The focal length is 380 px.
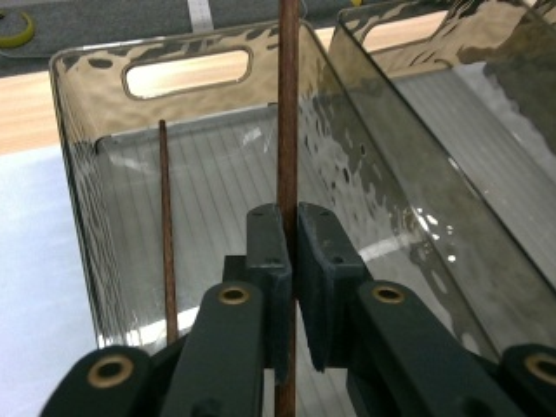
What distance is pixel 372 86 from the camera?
0.24m

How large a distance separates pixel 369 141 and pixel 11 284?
8.76 inches

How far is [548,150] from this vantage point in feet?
1.04

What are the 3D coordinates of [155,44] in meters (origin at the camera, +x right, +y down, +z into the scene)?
(-0.073, -0.097, 0.218)

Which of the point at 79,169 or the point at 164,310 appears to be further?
the point at 164,310

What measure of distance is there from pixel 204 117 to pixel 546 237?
10.68 inches

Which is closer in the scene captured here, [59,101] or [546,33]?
[59,101]

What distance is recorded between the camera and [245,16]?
57.97 inches

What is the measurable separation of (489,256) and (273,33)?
18.1 centimetres

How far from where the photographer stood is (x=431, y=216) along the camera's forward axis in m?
0.23

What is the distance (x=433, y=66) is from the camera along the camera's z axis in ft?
1.16

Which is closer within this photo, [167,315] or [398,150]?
[167,315]

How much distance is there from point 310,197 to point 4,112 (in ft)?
0.82

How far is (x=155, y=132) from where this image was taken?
27.4cm

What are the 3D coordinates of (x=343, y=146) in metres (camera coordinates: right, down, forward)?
(0.040, -0.038, 0.236)

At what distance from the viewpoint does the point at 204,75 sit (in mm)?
267

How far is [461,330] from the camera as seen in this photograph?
0.18 m

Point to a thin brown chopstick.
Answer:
[287, 113]
